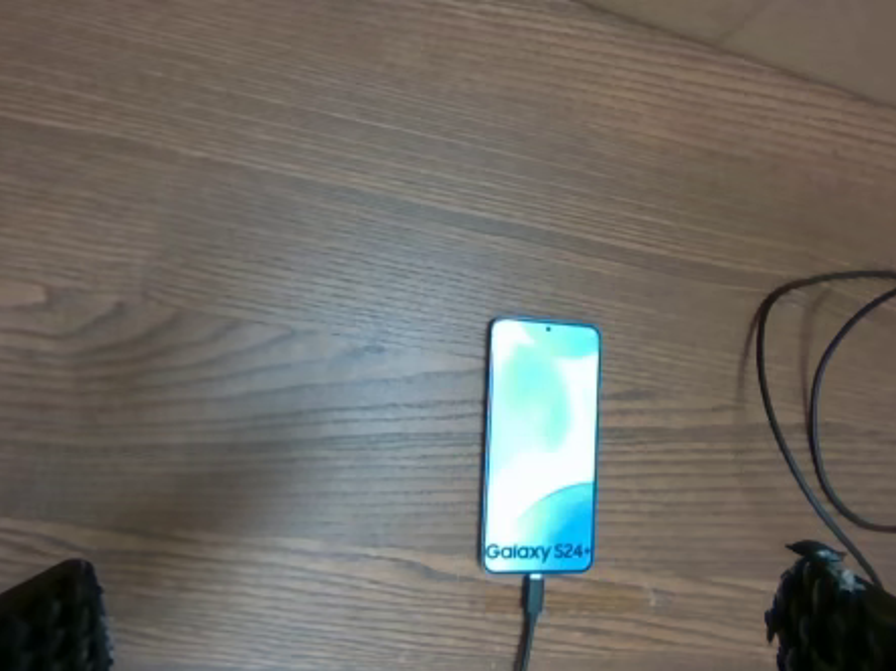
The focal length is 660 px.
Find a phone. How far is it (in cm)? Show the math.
Location: (545, 352)
Edge pixels: (536, 572), (546, 322)
Size in the image = √((546 - 536)² + (572 - 322)²) = 250 px
True size ≈ 15.6 cm
Depth = focal length × true size / size in the image = 660 × 15.6 / 250 = 41.2 cm
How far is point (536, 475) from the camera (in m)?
0.410
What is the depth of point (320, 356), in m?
0.387
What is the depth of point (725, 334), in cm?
46.3
